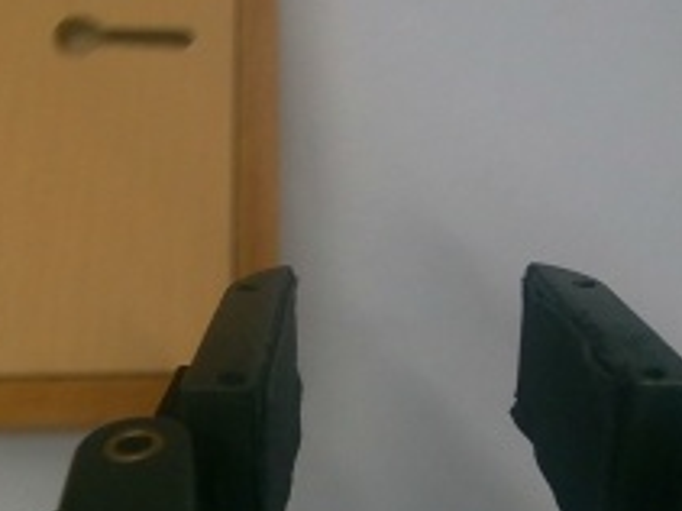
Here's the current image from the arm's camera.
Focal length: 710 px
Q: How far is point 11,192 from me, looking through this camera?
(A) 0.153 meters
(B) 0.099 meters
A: A
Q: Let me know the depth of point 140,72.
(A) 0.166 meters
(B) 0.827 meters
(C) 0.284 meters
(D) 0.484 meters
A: A
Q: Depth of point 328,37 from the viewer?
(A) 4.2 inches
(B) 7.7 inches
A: B
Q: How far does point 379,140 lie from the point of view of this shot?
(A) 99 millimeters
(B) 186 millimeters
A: B
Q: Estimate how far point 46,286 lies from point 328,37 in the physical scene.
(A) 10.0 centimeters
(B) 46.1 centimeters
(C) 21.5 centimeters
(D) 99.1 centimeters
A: A
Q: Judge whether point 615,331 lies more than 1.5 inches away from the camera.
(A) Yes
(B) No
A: A
